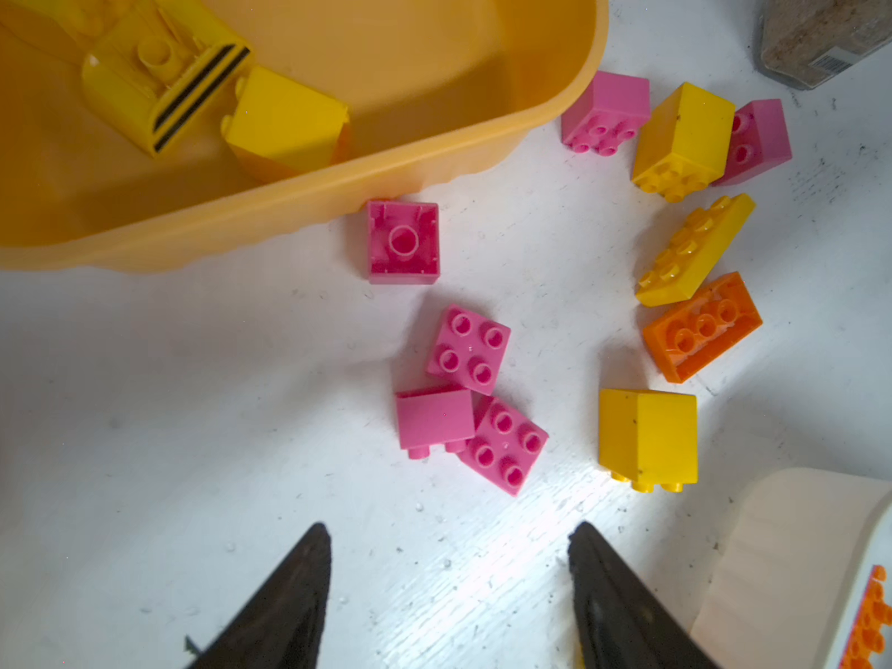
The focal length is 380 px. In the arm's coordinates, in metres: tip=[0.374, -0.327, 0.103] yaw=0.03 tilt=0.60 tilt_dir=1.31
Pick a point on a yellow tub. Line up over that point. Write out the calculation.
Yellow tub: at (320, 191)
Spot straight below the gripper: (408, 459)
Offset right in the image ≈ -0.036 m
Offset up in the image ≈ 0.094 m
Image right, in the arm's axes = (cos(yaw), sin(yaw)) = (cos(0.03), sin(0.03)) = (1.000, 0.030)
Image up, in the arm's axes = (-sin(yaw), cos(yaw)) = (-0.030, 1.000)
Move = offset right × image right + offset up × image up = -0.036 × (1.000, 0.030) + 0.094 × (-0.030, 1.000) = (-0.039, 0.093) m
Target = tip + move = (0.374, -0.327) + (-0.039, 0.093) = (0.335, -0.234) m
Length of the move = √((-0.039)² + 0.093²) = 0.101 m
Lined up before the move (within 0.02 m)? 0.101 ≥ 0.02, so no
